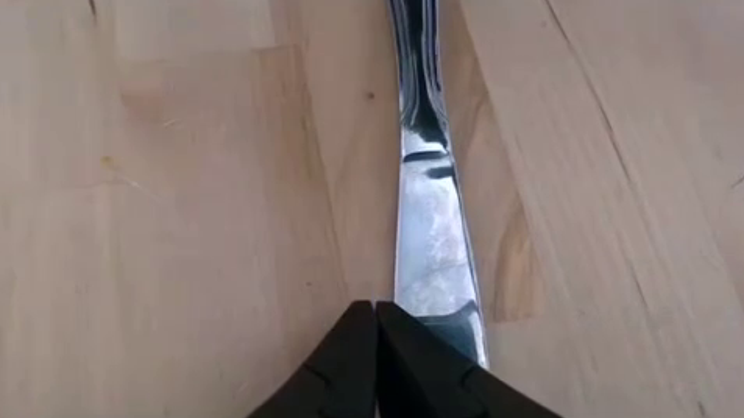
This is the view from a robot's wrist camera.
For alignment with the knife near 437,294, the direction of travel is right.
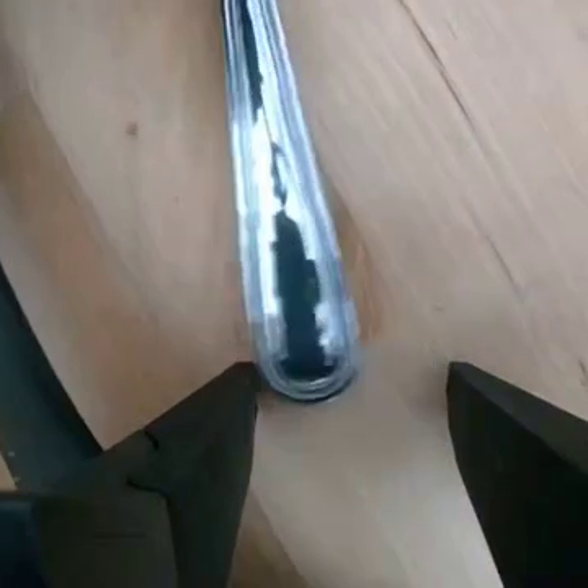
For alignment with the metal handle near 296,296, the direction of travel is left.
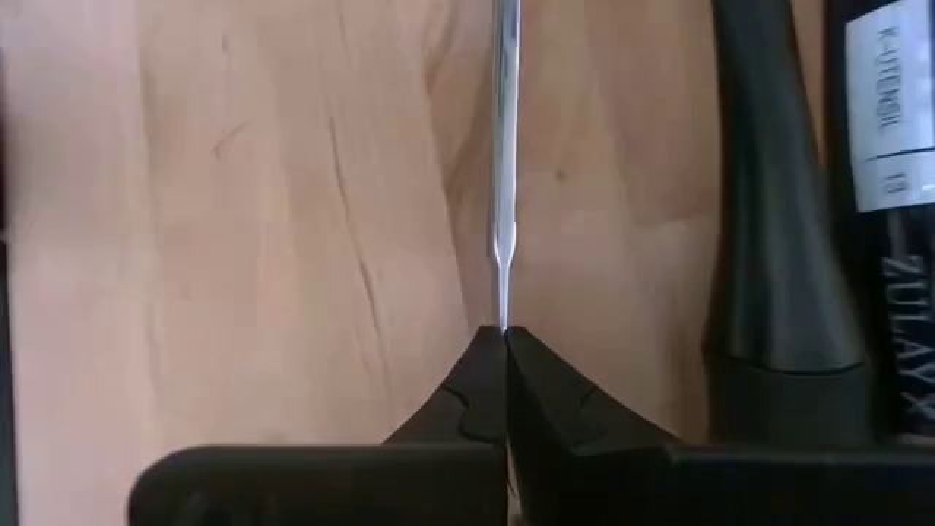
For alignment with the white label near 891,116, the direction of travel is right.
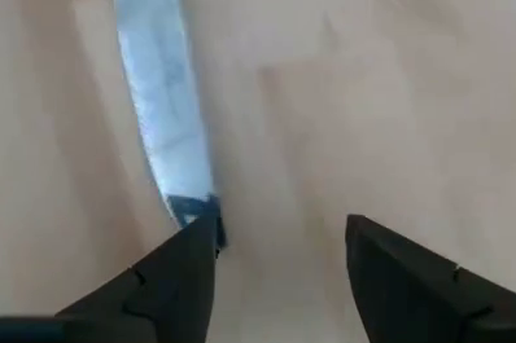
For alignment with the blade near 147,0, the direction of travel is left.
